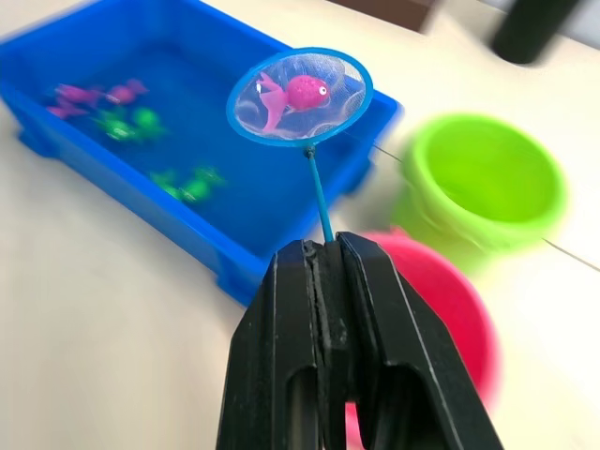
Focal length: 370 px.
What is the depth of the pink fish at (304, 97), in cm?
20.2
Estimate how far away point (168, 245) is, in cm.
29.1
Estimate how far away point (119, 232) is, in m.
0.294
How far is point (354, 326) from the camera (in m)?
0.066
